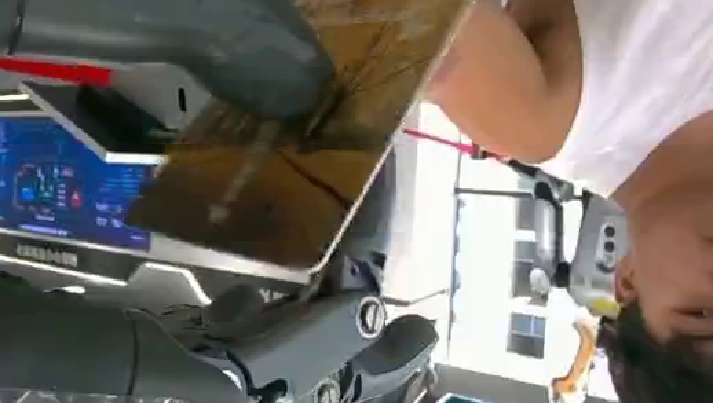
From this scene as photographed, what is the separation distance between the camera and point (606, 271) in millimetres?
1713

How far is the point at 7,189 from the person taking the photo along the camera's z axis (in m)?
7.282

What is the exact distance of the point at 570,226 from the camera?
2.007 meters

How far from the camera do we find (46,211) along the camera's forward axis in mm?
7082

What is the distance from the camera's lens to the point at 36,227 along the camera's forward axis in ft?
23.467

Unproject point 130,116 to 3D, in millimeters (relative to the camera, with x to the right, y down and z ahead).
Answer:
(-431, -162, 1097)

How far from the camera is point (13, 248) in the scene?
7448mm

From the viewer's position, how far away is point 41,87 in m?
1.097

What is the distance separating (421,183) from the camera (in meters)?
5.980

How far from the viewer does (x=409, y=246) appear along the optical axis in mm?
5865
